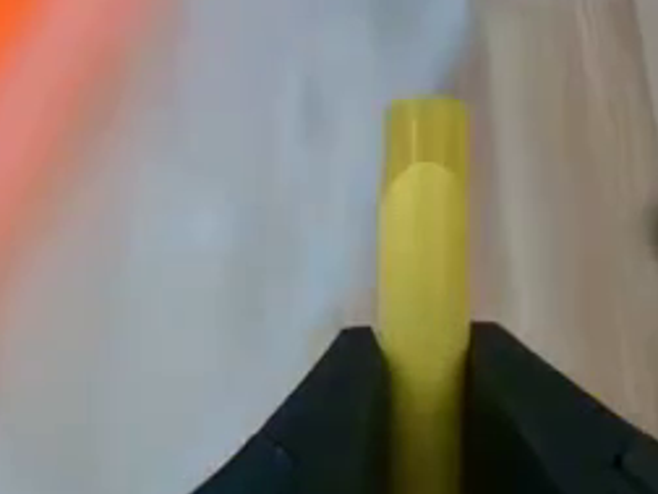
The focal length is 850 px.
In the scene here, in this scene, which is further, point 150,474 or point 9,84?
point 9,84

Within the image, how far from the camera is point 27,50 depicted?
0.28 metres

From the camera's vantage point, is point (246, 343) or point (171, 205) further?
point (171, 205)

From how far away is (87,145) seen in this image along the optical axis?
0.30 meters

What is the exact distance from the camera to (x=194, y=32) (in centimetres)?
30.2

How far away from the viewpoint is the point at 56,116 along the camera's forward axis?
0.29m

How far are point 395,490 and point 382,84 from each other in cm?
18.8

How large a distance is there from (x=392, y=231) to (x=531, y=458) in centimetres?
3.3

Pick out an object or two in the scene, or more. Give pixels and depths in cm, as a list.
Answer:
- yellow pencil (424, 333): 9.5 cm

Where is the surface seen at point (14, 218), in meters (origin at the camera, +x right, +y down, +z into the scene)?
(-0.107, -0.010, 0.292)

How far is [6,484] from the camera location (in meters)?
0.27

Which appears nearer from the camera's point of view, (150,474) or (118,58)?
(150,474)

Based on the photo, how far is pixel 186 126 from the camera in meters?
0.29

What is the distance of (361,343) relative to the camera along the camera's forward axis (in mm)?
99

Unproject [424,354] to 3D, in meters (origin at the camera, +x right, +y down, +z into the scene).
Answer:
(0.011, 0.012, 0.094)

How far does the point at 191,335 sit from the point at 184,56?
0.10 m

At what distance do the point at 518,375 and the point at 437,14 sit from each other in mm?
199

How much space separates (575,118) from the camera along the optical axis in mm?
239
